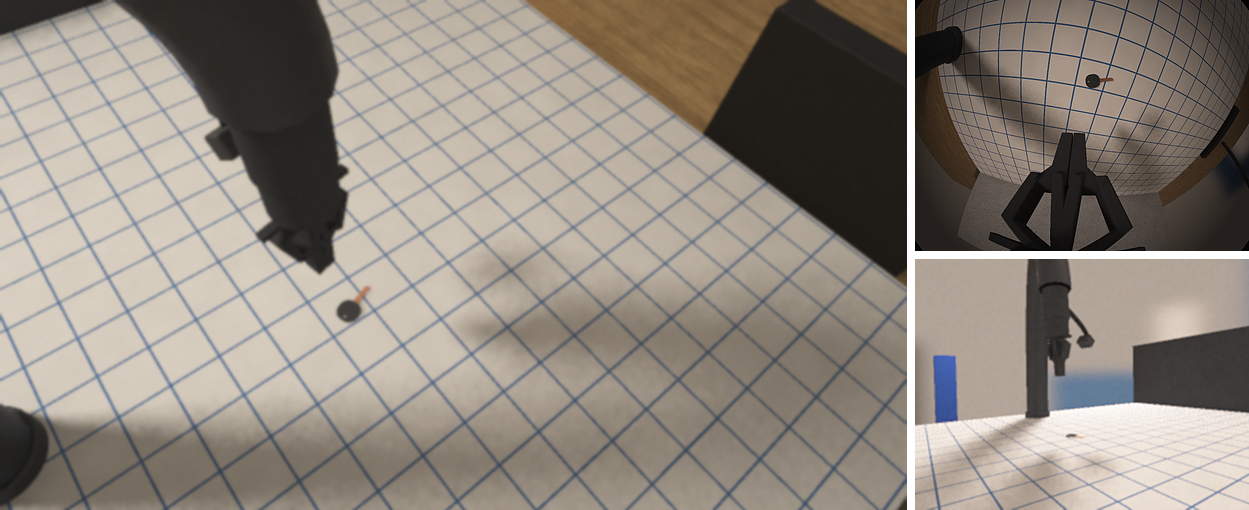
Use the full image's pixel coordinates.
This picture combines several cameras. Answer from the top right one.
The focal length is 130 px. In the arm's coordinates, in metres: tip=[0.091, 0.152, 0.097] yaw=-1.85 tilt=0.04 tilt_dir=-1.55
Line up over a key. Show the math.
Key: pixel (1095, 81)
Spot straight below the gripper: (1077, 85)
Offset right in the image ≈ 0.032 m
Offset up in the image ≈ 0.010 m
Image right, in the arm's axes = (cos(yaw), sin(yaw)) = (cos(-1.85), sin(-1.85)) = (-0.276, -0.961)
Image up, in the arm's axes = (-sin(yaw), cos(yaw)) = (0.961, -0.276)
Move = offset right * image right + offset up * image up = 0.032 * (-0.276, -0.961) + 0.010 * (0.961, -0.276) = (0.001, -0.034) m
Goal = tip + move = (0.091, 0.152) + (0.001, -0.034) = (0.092, 0.118) m
Length of the move = sqrt(0.001^2 + (-0.034)^2) = 0.034 m
Lined up before moving (within 0.02 m)? 0.034 >= 0.02, so no
